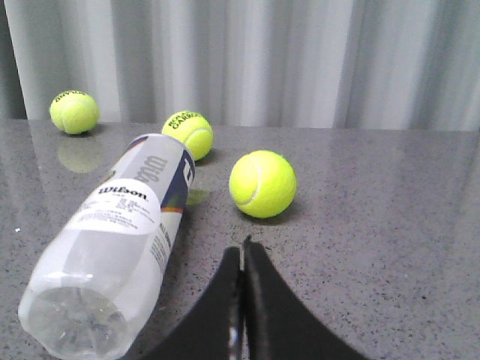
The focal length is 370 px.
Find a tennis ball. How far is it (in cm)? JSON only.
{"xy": [262, 176], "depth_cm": 34.7}
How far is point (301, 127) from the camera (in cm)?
68.8
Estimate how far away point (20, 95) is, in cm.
64.9
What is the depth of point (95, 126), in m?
0.643
